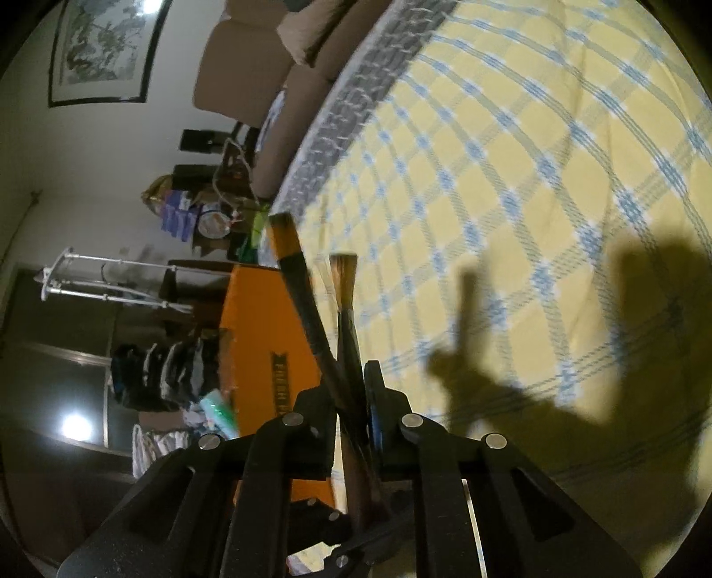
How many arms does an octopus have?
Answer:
An octopus has eight arms.
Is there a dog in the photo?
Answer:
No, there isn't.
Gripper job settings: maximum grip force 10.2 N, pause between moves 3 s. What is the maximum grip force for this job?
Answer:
10.2 N
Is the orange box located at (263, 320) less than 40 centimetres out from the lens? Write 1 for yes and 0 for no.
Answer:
1
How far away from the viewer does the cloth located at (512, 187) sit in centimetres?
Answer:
11.7 centimetres.
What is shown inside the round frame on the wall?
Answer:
The frame is rectangular, and it holds a picture.
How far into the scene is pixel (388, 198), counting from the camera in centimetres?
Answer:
21.5 centimetres.
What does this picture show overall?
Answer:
A black gripper holds brushes near a checked cloth in a home, with a sofa, a framed picture and hanging clothes in the background.
